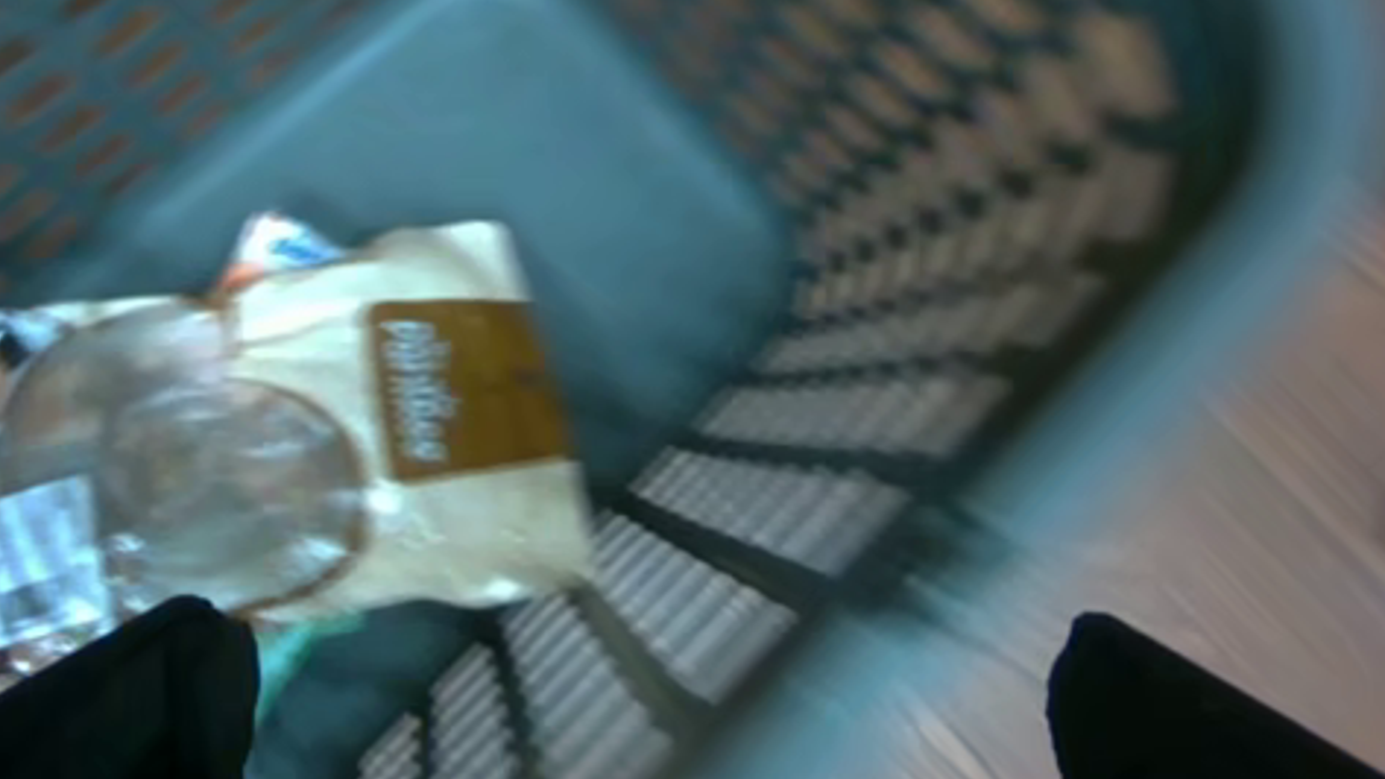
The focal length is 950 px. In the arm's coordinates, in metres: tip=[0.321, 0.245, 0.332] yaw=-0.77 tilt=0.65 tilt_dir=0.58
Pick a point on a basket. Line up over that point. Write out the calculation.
Basket: pixel (882, 68)
Where the gripper would land: (522, 539)
Gap right in the picture ≈ 0.111 m
Gap up in the picture ≈ 0.156 m
Picture right, in the arm's axes = (cos(yaw), sin(yaw)) = (cos(-0.77), sin(-0.77)) = (0.718, -0.696)
Picture up, in the arm's axes = (-sin(yaw), cos(yaw)) = (0.696, 0.718)
Move = gap right × picture right + gap up × picture up = 0.111 × (0.718, -0.696) + 0.156 × (0.696, 0.718) = (0.188, 0.035) m
Target = tip + move = (0.321, 0.245) + (0.188, 0.035) = (0.509, 0.280) m
Length of the move = √(0.188² + 0.035²) = 0.191 m
Lined up already (within 0.02 m)? 0.191 ≥ 0.02, so no
